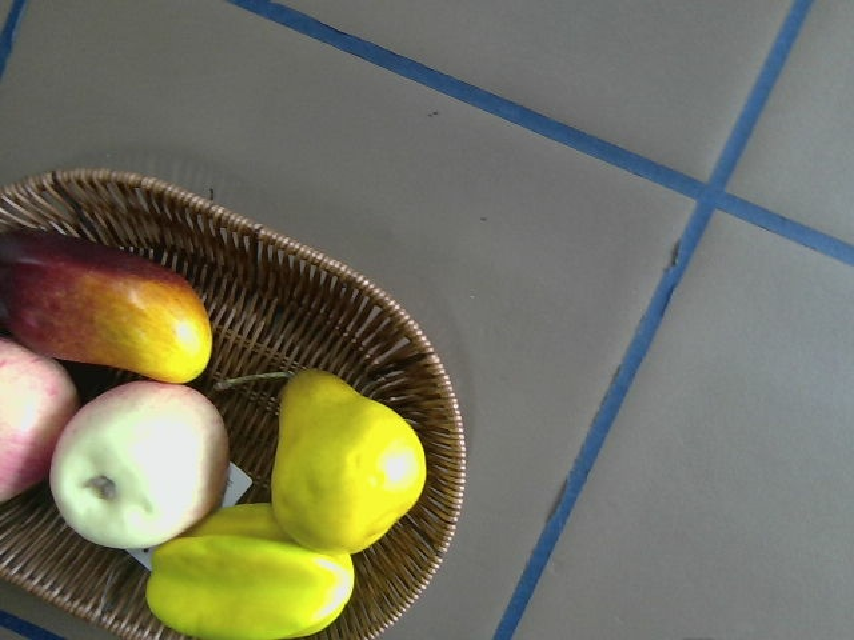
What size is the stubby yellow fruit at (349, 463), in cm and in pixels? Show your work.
Actual span ≈ 7.6 cm
Opposite edges: (339, 552), (358, 394)
Span in pixels = √((358 − 339)² + (552 − 394)²) = 159 px
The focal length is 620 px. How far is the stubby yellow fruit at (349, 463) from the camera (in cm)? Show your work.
Distance from the camera = focal length × actual span / span in pixels = 620 × 7.6 / 159 = 29.6 cm
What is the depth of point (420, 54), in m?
0.342
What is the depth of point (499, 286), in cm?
34.9
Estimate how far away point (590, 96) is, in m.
0.339
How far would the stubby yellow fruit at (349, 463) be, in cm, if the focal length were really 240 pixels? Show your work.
Distance from the camera = focal length × actual span / span in pixels = 240 × 7.6 / 159 = 11.5 cm
